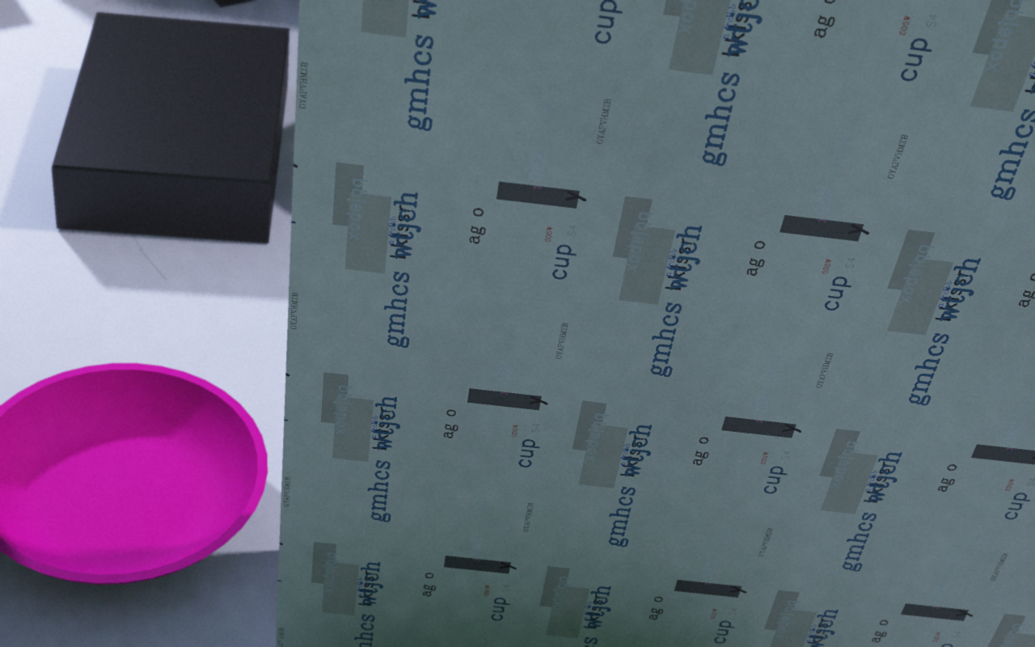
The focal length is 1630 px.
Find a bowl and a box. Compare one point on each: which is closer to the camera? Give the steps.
Bowl: pixel (124, 472), depth: about 49.3 cm
Box: pixel (174, 129), depth: about 58.3 cm
Compare the depths: 49.3 < 58.3
Answer: bowl
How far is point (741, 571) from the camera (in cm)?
40.4
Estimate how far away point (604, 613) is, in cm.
41.7
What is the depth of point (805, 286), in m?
0.342
